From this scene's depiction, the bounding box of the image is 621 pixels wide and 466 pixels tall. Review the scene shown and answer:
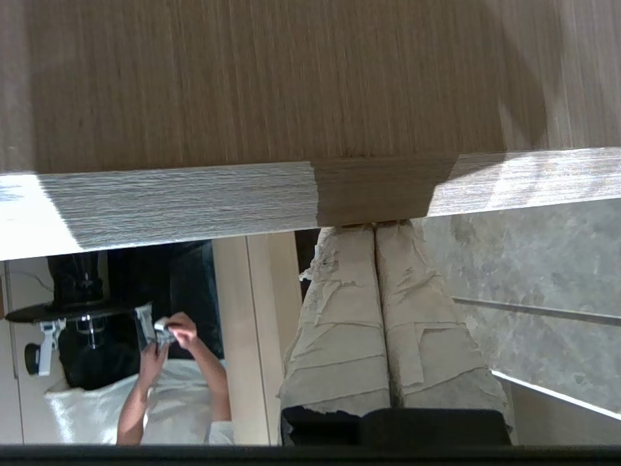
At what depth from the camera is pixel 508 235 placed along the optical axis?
310 mm

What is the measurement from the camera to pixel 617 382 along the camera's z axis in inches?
9.39

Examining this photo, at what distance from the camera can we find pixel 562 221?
0.267 meters

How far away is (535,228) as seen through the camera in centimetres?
28.7
